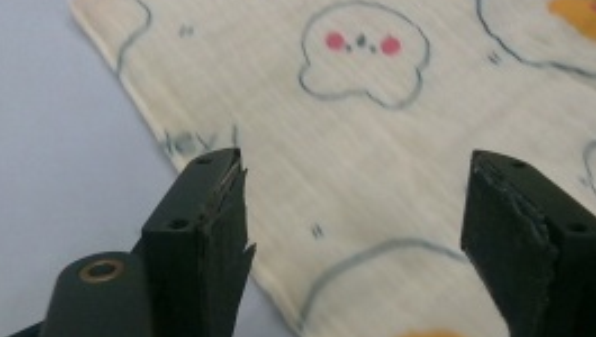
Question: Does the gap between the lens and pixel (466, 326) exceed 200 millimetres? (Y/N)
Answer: N

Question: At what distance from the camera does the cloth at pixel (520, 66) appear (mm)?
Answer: Estimated at 185 millimetres.

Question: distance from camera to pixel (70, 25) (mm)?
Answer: Roughly 199 millimetres.

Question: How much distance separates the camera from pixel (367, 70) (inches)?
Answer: 7.3 inches, roughly.

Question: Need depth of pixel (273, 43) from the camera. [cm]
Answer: Approximately 19.4 centimetres.

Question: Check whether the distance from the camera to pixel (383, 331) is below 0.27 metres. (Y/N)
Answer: Y

